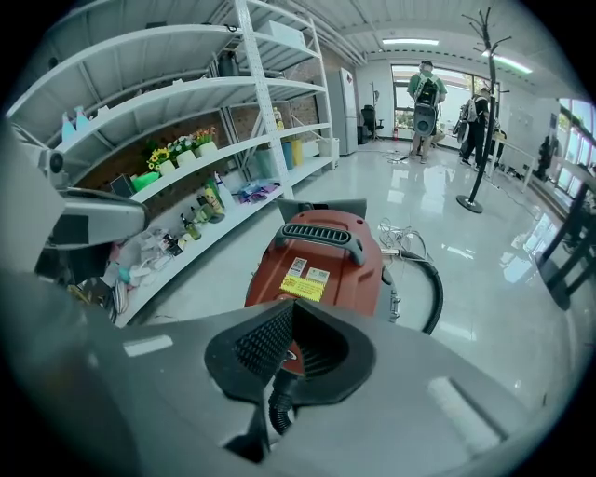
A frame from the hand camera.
In this image, the depth of the vacuum at (325, 257) is roughly 21cm.
From the lens, the surface at (298, 225) is about 21cm away.
Checking the surface at (377, 172) against the surface at (413, 314), the one with less depth is the surface at (413, 314).
The distance from the camera to the surface at (325, 148) is 168cm.
A straight line from the vacuum at (325, 257) to the surface at (325, 148) would be 191cm long.
